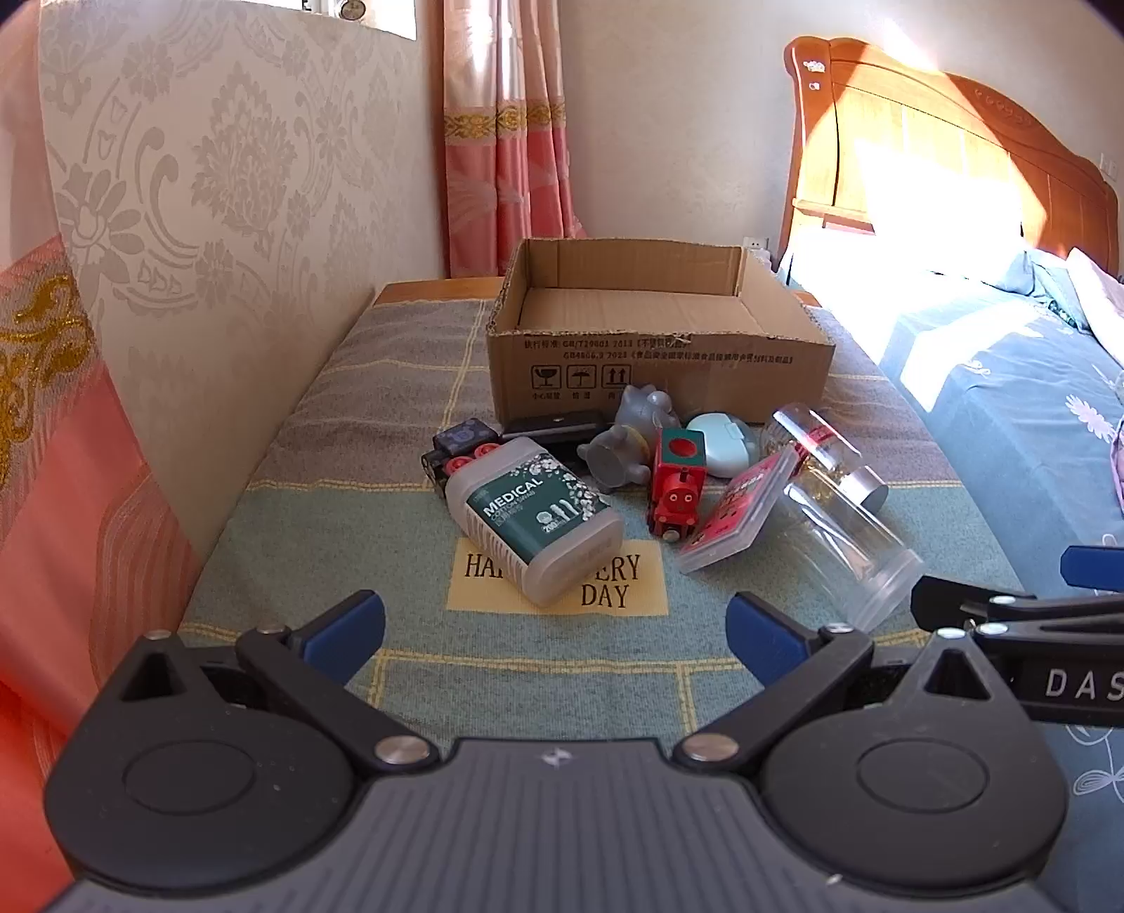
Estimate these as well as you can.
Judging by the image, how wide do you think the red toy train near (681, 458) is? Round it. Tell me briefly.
The red toy train near (681, 458): about 3 centimeters.
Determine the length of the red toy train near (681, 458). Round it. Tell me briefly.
Looks like 7 centimeters.
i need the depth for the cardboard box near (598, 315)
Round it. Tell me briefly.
Roughly 50 centimeters from the viewpoint.
